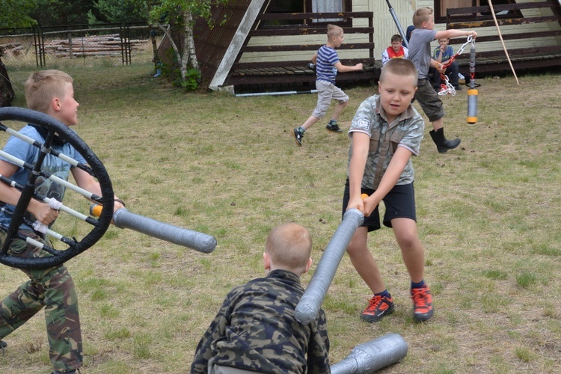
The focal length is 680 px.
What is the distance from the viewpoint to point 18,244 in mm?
3527

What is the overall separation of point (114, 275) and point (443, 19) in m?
14.4

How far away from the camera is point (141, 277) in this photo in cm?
546

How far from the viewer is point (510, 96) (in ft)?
46.5

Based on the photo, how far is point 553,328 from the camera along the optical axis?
4.32m

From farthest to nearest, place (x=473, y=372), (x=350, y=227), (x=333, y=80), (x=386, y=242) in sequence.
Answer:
(x=333, y=80) → (x=386, y=242) → (x=473, y=372) → (x=350, y=227)

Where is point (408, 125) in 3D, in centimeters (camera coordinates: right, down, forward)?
(80, -39, 423)

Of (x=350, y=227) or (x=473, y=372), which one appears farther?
(x=473, y=372)

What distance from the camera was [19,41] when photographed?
30.4 m

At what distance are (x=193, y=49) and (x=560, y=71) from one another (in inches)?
374

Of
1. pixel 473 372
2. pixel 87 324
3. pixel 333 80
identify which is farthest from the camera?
pixel 333 80

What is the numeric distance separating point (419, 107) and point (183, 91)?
6.01 m

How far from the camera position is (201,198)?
7.71 metres

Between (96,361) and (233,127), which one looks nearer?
(96,361)

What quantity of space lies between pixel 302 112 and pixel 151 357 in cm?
976

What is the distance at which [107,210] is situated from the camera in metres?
3.21

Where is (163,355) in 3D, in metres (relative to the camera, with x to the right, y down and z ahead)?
(-0.72, 1.04, 4.16)

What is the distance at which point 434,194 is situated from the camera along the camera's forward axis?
296 inches

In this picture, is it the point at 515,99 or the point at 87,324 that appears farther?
the point at 515,99

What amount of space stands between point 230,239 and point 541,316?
2.85 meters

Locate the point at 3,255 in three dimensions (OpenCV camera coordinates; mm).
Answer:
(-1394, 344, 3404)

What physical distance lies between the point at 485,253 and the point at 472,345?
5.49 ft

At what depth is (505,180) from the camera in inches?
313
